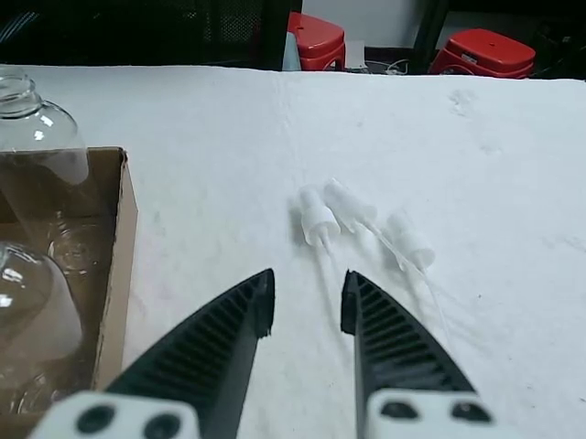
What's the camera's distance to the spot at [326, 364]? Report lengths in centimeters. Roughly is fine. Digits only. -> 25
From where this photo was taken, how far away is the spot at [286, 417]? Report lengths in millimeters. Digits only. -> 225
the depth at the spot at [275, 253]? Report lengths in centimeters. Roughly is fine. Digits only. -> 30
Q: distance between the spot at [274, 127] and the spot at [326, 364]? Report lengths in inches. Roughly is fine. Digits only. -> 10
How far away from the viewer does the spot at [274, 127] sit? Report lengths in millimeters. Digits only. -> 417
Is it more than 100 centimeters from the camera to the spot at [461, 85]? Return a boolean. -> False
